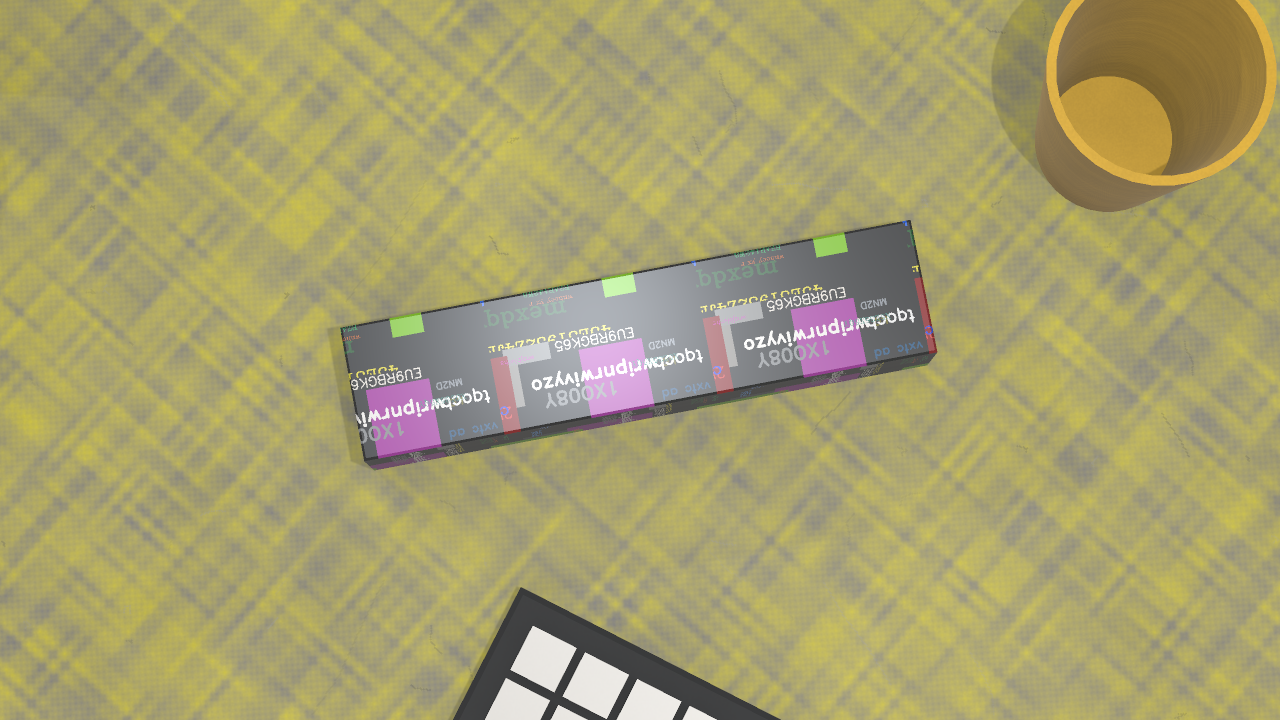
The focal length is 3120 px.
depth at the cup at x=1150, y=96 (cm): 104.6
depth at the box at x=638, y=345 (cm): 100.1
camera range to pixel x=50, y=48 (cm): 105.3
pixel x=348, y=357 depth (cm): 100.1
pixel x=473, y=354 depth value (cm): 100.1
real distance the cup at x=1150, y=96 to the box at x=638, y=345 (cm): 19.6
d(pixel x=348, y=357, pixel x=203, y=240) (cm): 7.9
